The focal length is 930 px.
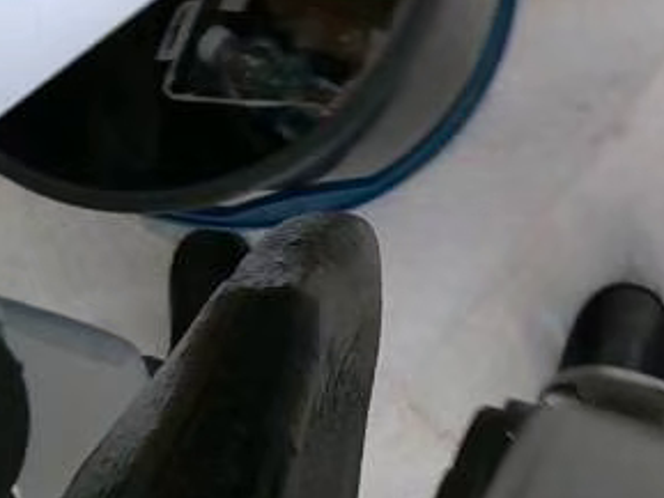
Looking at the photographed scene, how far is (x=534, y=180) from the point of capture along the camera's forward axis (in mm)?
630

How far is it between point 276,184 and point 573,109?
0.259 meters

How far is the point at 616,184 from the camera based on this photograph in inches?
24.17

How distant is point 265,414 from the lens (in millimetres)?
66

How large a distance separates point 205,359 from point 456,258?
0.586 m

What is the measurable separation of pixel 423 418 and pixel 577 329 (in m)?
0.127

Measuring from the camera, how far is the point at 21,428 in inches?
14.94

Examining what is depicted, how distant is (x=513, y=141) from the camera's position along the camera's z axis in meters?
0.632

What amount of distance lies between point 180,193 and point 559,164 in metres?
0.281

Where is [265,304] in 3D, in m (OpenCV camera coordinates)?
(-0.005, 0.004, 0.074)

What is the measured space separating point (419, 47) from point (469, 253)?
0.794ft

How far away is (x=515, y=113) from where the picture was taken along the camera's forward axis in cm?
63.1

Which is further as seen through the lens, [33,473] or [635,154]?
[635,154]

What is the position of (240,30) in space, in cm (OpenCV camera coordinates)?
(-6.1, -14.7, 63.2)

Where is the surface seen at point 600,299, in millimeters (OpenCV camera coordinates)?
(178, 34, 612)

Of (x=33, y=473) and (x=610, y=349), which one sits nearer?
(x=33, y=473)

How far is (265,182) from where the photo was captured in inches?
17.70

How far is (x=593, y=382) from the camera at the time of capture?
320 millimetres

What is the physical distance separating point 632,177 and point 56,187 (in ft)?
1.184

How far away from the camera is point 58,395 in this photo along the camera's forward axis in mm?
412
